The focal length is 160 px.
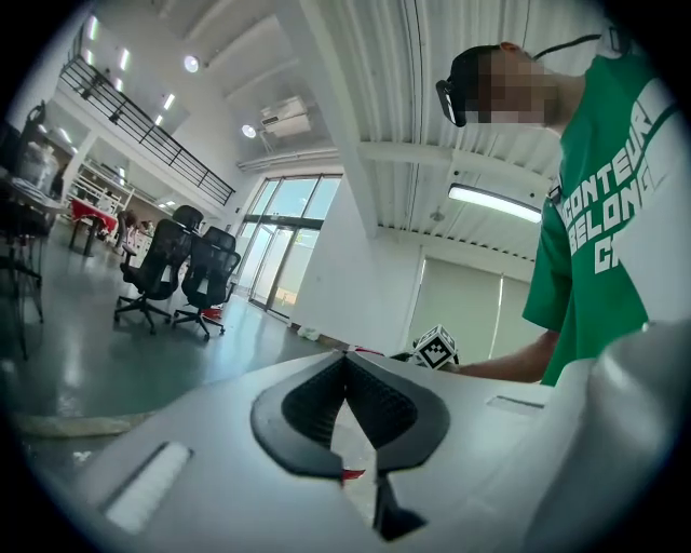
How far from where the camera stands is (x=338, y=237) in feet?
12.030

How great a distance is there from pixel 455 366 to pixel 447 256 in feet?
10.597

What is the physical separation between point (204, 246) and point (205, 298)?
0.523 metres

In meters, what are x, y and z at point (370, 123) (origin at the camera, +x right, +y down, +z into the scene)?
(0.269, -1.543, 1.318)

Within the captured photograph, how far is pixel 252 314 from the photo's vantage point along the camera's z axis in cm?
313.5

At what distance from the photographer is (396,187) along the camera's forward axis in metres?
2.121

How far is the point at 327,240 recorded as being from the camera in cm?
371.8

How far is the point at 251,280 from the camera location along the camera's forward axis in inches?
176.92

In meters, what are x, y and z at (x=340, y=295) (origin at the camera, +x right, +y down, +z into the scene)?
(-0.082, 0.448, 3.280)

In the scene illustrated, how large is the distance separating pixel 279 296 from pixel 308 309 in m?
1.152

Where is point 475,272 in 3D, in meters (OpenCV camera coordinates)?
(2.683, -0.013, 2.822)

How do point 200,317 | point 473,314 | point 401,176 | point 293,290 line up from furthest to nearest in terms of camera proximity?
1. point 293,290
2. point 473,314
3. point 401,176
4. point 200,317

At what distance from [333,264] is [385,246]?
1.183 meters

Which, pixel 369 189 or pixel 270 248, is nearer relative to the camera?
pixel 369 189

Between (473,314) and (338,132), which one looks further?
(473,314)

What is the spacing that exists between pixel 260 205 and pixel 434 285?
19.547 ft

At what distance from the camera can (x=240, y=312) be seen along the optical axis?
2903 millimetres

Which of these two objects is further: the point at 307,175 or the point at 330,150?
the point at 307,175

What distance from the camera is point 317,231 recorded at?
425.3 cm

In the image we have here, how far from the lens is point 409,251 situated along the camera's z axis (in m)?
3.145

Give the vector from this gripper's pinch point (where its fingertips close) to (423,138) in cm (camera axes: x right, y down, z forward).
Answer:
(79.6, -142.5, 117.3)

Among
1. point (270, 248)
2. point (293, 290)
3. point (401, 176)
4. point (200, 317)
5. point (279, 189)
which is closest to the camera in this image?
point (200, 317)

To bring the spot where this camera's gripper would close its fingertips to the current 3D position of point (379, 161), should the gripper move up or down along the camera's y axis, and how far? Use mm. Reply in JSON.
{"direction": "up", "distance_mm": 1443}

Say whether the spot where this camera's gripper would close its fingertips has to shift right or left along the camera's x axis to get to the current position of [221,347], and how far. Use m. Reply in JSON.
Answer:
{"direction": "left", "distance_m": 1.296}

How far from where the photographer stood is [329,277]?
3.457 meters

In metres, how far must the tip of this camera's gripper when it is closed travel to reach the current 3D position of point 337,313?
3.179

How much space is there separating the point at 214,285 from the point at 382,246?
293.8 centimetres
